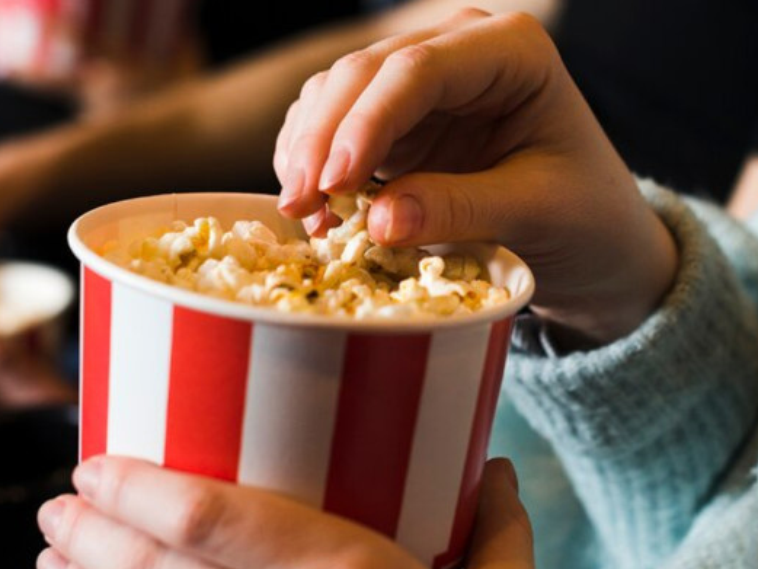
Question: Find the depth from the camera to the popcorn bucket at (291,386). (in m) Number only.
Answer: 0.523

